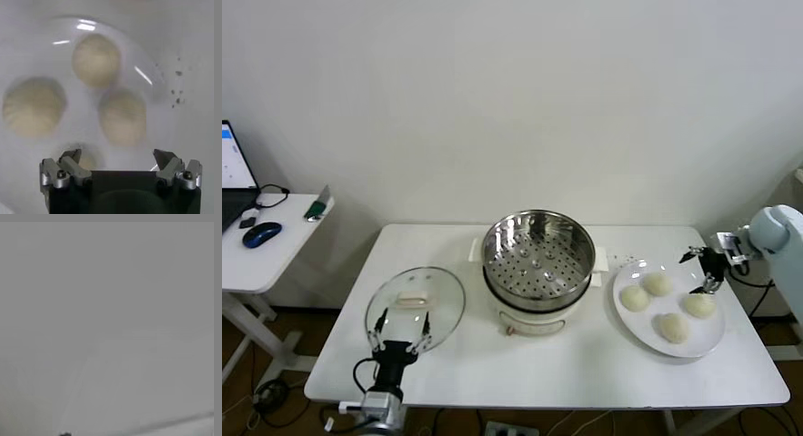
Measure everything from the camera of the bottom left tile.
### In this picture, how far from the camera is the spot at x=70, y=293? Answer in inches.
roughly 27.0 in

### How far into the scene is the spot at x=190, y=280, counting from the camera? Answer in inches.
roughly 25.8 in

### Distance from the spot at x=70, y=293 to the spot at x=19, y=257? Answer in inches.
roughly 4.6 in

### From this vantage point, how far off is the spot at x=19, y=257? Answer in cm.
roughly 69.3 cm

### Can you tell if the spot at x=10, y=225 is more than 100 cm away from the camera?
no

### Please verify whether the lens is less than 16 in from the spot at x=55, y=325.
no

